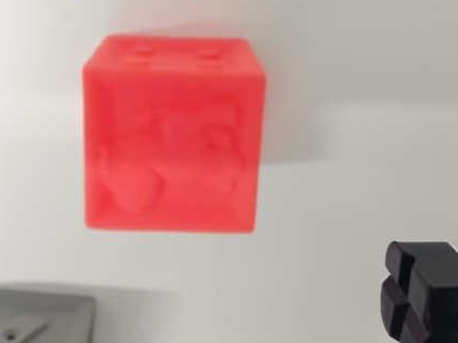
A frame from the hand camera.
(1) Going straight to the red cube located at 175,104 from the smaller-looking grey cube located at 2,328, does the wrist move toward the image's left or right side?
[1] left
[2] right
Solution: [2] right
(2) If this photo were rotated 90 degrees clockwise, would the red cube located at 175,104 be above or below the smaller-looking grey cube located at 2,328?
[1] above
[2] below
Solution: [2] below
